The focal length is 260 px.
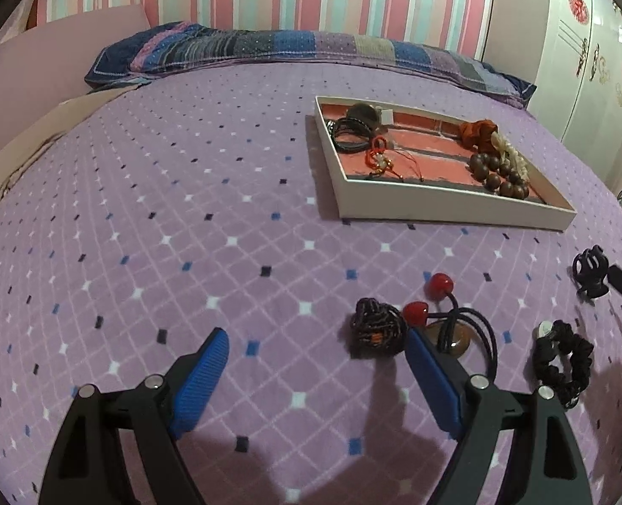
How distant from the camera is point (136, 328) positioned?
12.4 centimetres

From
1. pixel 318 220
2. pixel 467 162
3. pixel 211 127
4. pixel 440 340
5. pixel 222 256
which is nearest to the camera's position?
pixel 440 340

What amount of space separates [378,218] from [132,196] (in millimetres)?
233

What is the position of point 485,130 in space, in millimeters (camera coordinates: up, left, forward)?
(189, -266, 302)

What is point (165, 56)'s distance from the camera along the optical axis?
0.76 meters

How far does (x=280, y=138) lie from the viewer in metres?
0.30

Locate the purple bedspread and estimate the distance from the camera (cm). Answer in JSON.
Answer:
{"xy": [188, 242], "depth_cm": 17.3}

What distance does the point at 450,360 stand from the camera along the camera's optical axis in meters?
0.08

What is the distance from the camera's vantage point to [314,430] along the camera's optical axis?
10.0 cm

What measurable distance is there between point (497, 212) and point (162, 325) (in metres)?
0.28

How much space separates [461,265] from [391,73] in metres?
0.92

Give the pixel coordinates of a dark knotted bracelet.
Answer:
[376, 326]

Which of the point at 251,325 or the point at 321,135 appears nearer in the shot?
the point at 251,325

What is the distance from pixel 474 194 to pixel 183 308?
0.755ft

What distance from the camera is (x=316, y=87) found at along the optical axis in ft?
1.61

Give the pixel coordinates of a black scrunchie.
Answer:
(562, 362)

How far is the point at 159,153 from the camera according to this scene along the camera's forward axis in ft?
0.90

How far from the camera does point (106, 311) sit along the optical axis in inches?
5.05

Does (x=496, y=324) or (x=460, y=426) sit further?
(x=496, y=324)

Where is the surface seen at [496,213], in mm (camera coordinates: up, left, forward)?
(37, -173, 197)
